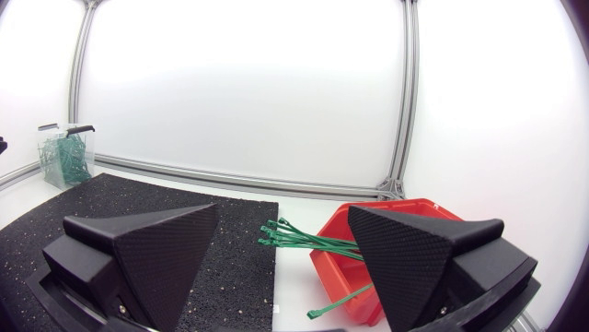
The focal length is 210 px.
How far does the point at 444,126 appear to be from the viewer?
1.358ft

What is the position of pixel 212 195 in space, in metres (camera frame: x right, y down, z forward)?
(-0.194, 0.104, 0.520)

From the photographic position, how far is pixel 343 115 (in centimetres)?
60.9

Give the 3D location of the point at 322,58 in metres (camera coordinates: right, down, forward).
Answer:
(0.109, -0.289, 0.571)

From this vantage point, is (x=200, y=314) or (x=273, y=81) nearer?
(x=200, y=314)

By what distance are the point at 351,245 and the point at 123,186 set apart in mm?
581

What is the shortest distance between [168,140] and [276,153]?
36.5 centimetres

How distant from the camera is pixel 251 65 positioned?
57.5 cm

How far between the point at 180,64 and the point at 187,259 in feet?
2.203

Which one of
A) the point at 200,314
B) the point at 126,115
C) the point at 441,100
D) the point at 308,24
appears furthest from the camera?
the point at 126,115

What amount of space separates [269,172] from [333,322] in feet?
1.590

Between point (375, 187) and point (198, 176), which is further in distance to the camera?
point (375, 187)

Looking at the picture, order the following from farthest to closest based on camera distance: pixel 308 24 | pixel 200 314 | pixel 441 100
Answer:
pixel 308 24 > pixel 441 100 > pixel 200 314

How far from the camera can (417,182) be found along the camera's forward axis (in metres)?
0.520

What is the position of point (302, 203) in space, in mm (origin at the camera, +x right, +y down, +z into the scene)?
(46, 133, 574)

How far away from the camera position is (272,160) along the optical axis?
0.637 meters

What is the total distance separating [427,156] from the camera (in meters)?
0.484

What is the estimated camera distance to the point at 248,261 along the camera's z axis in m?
0.299

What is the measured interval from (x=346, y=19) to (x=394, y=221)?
2.207ft

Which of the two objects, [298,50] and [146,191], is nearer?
[146,191]

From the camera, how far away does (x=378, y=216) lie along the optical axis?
0.246ft

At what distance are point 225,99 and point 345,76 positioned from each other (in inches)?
14.56

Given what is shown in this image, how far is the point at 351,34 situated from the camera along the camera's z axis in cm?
55.2
